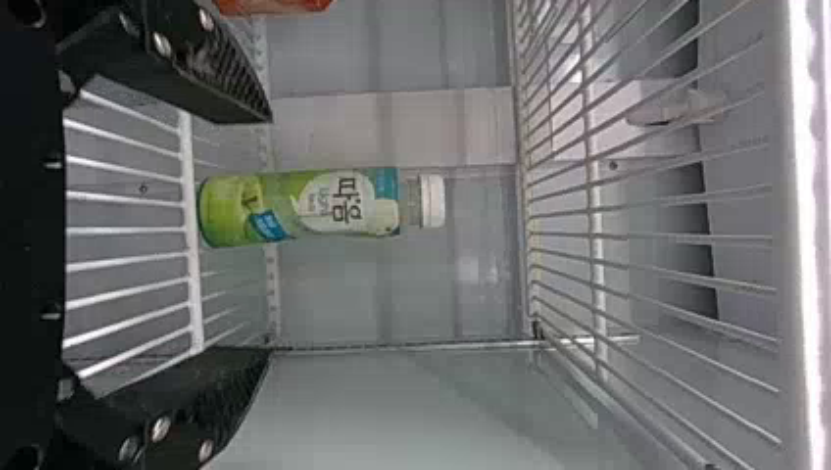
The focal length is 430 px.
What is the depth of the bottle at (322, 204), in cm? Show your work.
True size ≈ 17.3 cm
Edge pixels: (198, 212), (443, 198)
Size in the image = √((443 − 198)² + (212 − 198)²) = 245 px
Depth = focal length × true size ÷ size in the image = 430 × 17.3 ÷ 245 = 30.4 cm
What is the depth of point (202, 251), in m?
0.458
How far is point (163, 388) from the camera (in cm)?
11.8
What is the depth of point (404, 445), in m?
0.242
